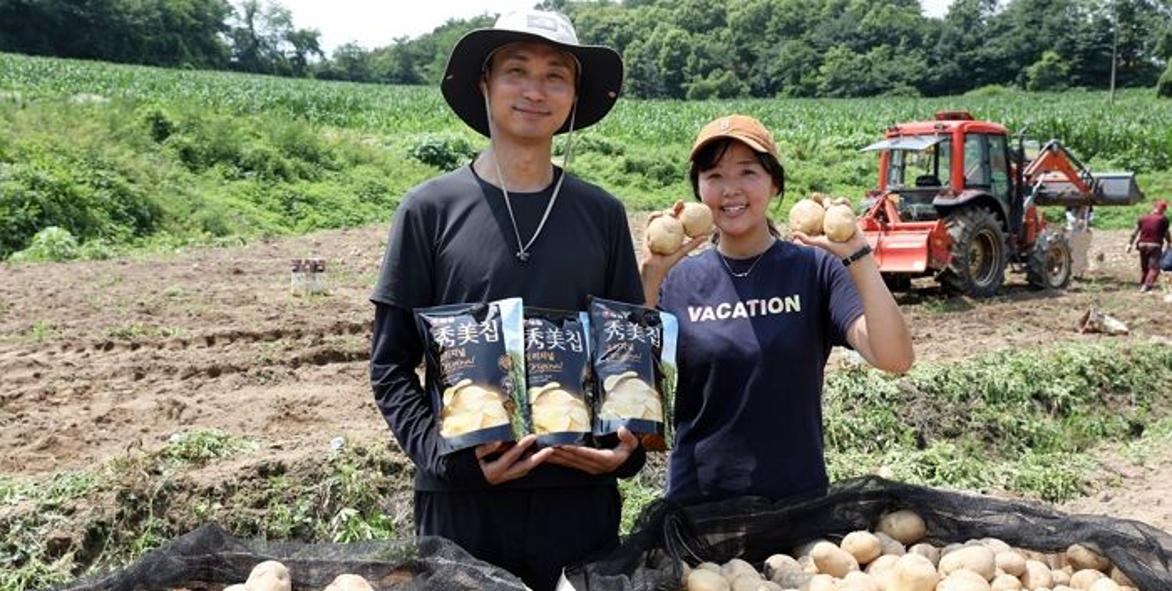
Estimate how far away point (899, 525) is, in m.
2.57
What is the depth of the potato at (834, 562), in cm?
240.0
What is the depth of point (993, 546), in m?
2.44
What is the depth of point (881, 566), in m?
2.38
